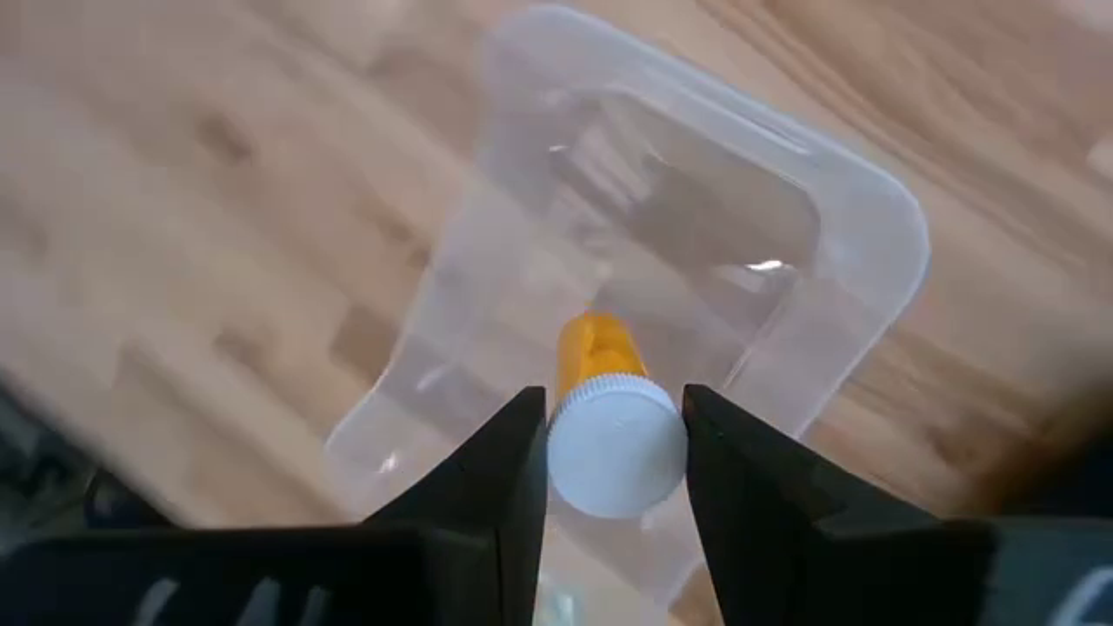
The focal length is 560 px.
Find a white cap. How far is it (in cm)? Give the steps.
Position in the image: (616, 432)
Edges: (617, 374), (617, 517)
Size in pixels = 517 − 374 = 143 px
Actual size ≈ 2.5 cm
Depth = focal length × actual size ÷ size in pixels = 560 × 2.5 ÷ 143 = 9.8 cm
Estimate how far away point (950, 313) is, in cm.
21.9
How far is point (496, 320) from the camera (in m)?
0.28
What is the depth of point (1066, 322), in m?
0.21
